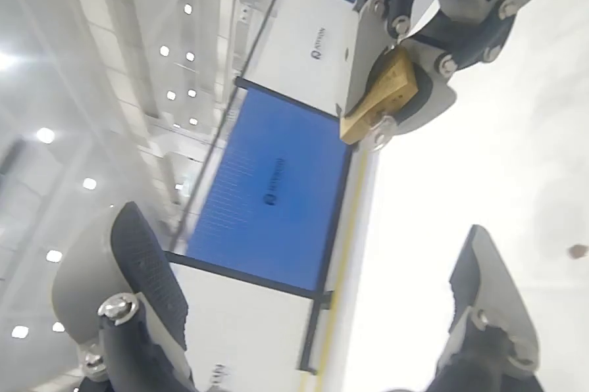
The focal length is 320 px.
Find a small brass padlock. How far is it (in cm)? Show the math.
Position in the image: (382, 94)
Edges: (351, 144), (411, 59)
Apparent size = √((411 − 351)² + (144 − 59)²) = 104 px
Actual size ≈ 4.8 cm
Depth = focal length × actual size / apparent size = 320 × 4.8 / 104 = 14.8 cm
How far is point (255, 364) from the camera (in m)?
2.002
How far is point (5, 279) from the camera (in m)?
4.157
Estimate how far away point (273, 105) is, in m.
2.518
